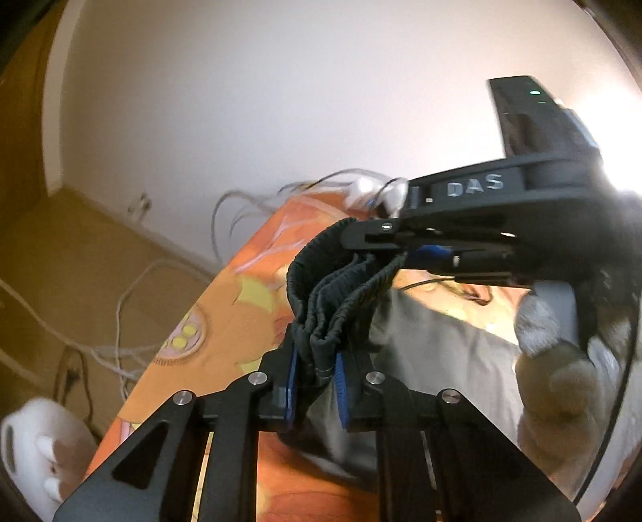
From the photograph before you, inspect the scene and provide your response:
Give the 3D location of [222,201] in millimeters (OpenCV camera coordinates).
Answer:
(-213, -148, 517)

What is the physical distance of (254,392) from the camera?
0.233 ft

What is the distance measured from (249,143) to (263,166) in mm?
56

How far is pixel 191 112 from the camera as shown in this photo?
0.397 m

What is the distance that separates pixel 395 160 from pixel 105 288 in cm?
74.4

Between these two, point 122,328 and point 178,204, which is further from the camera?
point 178,204

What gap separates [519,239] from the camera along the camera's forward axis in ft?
0.230

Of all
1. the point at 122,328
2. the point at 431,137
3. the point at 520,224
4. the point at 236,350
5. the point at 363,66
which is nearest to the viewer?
the point at 520,224

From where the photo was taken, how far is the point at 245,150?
0.432 m

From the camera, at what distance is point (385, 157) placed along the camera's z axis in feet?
1.250

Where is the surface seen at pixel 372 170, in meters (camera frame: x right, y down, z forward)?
(0.096, -0.168, 0.400)

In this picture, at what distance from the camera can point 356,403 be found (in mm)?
70

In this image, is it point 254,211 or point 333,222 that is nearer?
point 333,222

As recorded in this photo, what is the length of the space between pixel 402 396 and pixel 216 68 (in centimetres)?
54.7

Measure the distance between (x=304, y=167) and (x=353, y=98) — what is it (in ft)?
0.515

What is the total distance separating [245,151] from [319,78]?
0.203m

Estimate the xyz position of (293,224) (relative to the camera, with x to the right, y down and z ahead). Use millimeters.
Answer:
(-29, -54, 307)

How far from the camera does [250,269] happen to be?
226mm

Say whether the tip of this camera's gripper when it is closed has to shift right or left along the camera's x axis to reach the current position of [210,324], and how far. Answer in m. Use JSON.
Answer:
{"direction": "left", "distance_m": 0.079}

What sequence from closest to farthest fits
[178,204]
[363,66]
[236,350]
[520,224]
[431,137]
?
[520,224] < [236,350] < [363,66] < [431,137] < [178,204]

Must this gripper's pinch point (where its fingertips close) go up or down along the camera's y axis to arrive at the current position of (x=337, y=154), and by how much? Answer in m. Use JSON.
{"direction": "up", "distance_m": 0.232}

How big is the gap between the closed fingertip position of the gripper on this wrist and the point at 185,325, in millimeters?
103

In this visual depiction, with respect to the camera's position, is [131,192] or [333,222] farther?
[131,192]

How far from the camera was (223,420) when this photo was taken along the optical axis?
0.058m

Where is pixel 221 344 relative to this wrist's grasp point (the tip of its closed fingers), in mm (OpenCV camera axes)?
(-68, 20, 30)

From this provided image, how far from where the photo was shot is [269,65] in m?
0.320

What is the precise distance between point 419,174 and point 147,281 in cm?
68.4
